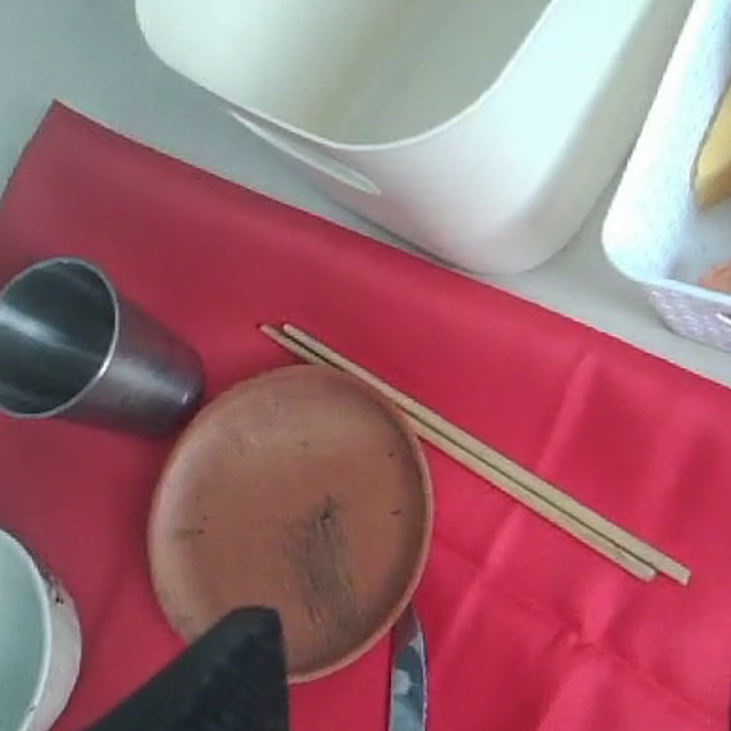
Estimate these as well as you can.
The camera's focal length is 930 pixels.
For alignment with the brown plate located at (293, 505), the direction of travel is left.
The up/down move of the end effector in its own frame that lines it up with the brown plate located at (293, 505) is 4.8 in down.
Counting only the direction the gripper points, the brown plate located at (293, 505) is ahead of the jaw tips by 12.0 in.
